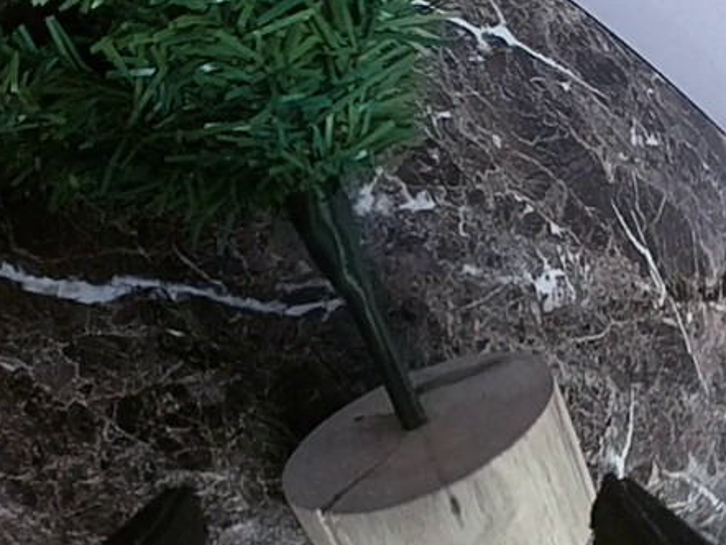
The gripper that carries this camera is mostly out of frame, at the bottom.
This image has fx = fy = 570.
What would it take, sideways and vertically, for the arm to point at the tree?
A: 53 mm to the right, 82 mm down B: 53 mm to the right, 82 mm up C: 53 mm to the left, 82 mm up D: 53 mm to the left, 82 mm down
C
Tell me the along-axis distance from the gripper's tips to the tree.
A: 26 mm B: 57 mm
B
